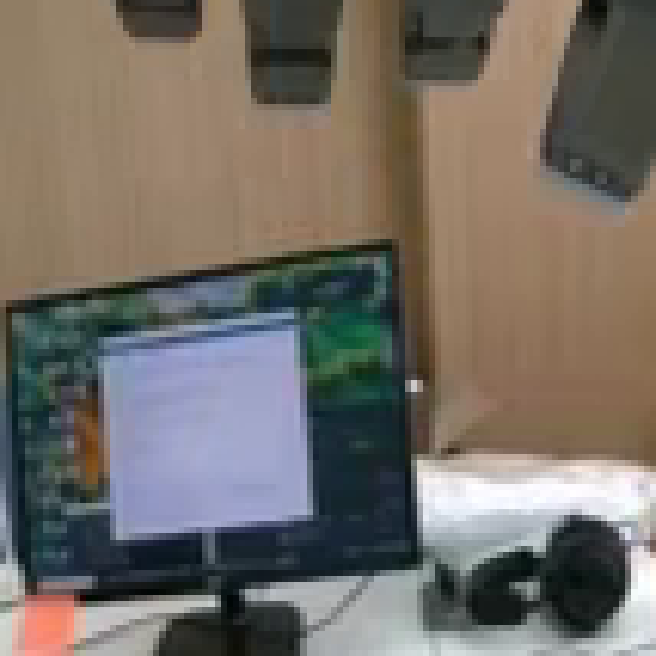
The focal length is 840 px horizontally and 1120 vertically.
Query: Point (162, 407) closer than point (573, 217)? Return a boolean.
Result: True
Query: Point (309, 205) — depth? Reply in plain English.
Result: Approximately 284 cm.
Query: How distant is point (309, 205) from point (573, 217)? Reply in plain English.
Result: About 83 cm, straight-line.
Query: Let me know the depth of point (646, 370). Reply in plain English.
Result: About 277 cm.
